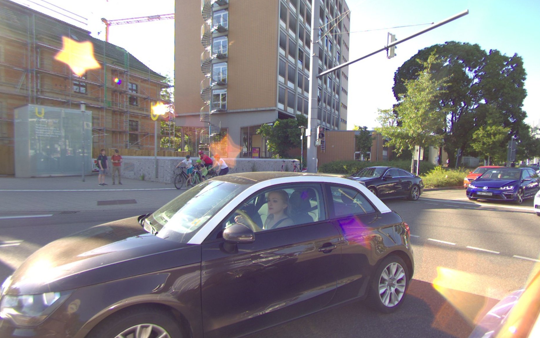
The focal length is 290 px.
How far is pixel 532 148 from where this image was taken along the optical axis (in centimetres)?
3092

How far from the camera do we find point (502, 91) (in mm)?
40573

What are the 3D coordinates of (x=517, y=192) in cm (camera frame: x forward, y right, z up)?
(1146, 962, -86)

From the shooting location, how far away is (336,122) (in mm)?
68770

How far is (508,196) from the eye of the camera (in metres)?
11.5

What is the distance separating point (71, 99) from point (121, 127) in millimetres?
6610

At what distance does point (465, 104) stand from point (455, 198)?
146 ft

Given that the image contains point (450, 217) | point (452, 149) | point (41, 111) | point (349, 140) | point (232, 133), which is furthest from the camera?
point (452, 149)

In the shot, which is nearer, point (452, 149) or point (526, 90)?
point (526, 90)

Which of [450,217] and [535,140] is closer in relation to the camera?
[450,217]

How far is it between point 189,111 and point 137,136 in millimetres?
11990

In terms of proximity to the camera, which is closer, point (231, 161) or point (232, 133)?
point (231, 161)

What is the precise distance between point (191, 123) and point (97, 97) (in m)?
16.9

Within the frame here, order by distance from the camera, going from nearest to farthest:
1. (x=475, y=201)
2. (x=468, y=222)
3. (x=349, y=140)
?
1. (x=468, y=222)
2. (x=475, y=201)
3. (x=349, y=140)

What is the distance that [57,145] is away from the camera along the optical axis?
58.3 ft

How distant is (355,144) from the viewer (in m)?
38.0

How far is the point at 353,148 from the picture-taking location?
3784cm

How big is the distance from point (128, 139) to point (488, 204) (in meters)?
30.0

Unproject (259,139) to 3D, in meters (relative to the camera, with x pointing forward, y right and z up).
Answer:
(43.36, -1.56, 4.32)

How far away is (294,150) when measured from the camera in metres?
40.6

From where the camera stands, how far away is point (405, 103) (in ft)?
60.9

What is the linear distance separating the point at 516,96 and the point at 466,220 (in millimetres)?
40826

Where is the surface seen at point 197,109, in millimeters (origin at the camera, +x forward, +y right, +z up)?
(43108, -10851, 8609)
